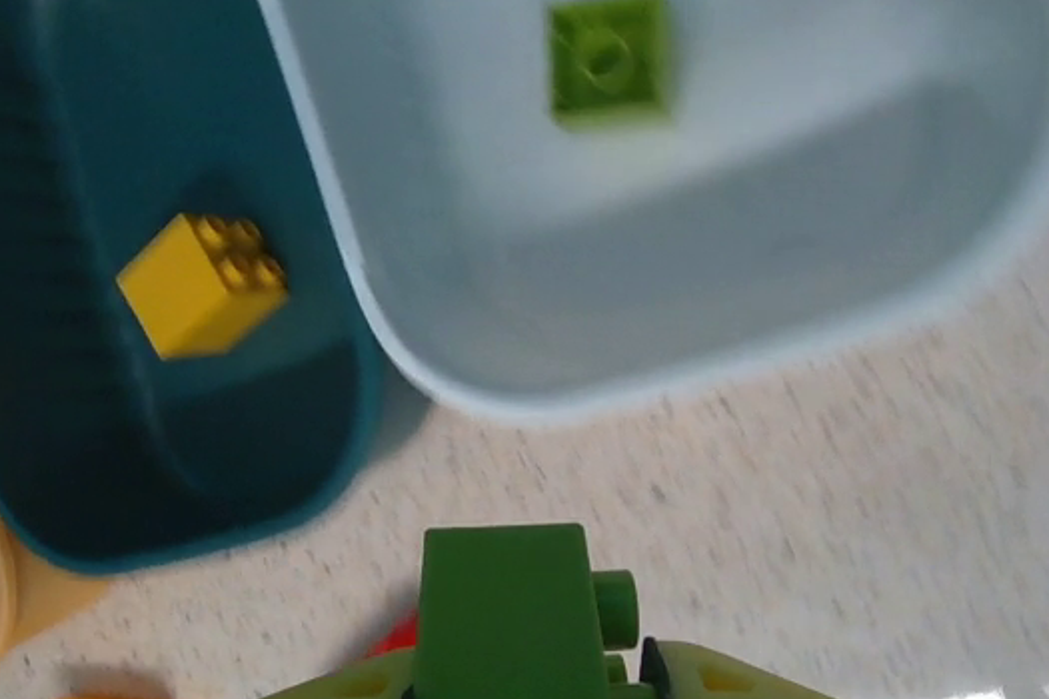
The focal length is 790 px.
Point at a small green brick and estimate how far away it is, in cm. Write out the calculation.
Pixel: (610, 44)
Endpoints: (551, 61), (667, 55)
Span in the image = sqrt((667 - 551)**2 + (61 - 55)**2) = 116 px
Actual span ~ 3.1 cm
Depth = focal length * actual span / span in the image = 790 * 3.1 / 116 = 21.1 cm
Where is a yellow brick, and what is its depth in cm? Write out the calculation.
Pixel: (200, 288)
Endpoints: (140, 321), (263, 247)
Span in the image = sqrt((263 - 140)**2 + (321 - 247)**2) = 144 px
Actual span ~ 4.9 cm
Depth = focal length * actual span / span in the image = 790 * 4.9 / 144 = 26.9 cm
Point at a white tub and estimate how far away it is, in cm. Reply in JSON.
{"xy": [872, 134], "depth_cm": 20.8}
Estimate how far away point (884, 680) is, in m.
0.229
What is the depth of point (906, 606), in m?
0.224
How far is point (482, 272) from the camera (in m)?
0.243
